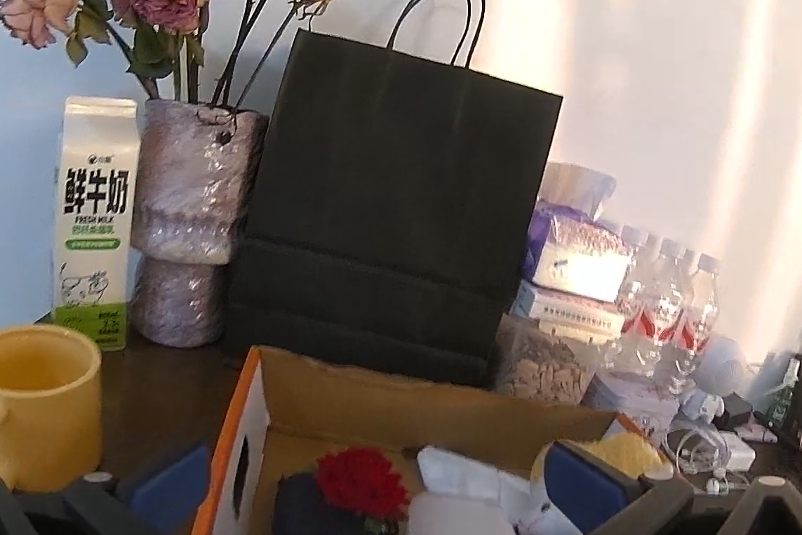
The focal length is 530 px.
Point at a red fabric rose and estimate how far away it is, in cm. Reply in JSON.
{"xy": [361, 482], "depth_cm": 29.3}
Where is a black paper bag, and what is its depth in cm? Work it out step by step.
Location: (389, 213)
Endpoints: (253, 187), (524, 249)
Span in pixels = √((524 - 253)² + (249 - 187)²) = 278 px
Physical span ≈ 25.6 cm
Distance = focal length · physical span / span in pixels = 530 · 25.6 / 278 = 48.8 cm
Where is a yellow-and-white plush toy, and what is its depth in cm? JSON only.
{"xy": [628, 451], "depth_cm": 35.3}
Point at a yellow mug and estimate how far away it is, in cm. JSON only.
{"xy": [31, 402], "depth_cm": 24.7}
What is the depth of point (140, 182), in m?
0.445
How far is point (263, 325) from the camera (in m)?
0.500
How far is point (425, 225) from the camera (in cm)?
47.1
